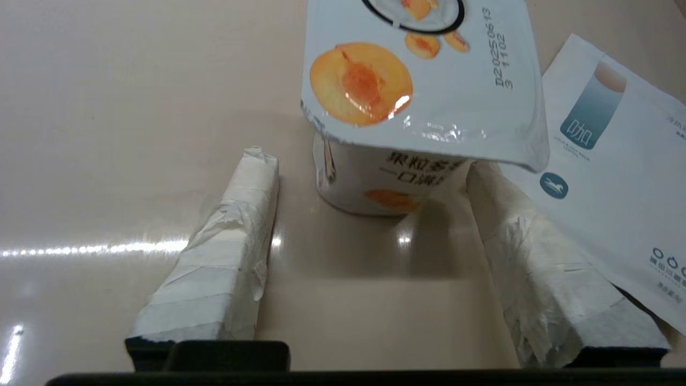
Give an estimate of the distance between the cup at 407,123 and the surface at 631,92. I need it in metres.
about 0.161 m

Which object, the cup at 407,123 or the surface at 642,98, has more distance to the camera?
the surface at 642,98

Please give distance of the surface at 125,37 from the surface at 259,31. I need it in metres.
about 0.051 m

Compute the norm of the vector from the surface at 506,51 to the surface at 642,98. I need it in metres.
about 0.136 m

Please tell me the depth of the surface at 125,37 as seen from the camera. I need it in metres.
about 0.133 m

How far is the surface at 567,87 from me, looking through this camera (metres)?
about 0.160 m

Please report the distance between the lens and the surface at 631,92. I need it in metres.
about 0.165 m

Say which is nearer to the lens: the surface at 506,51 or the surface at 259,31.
the surface at 506,51

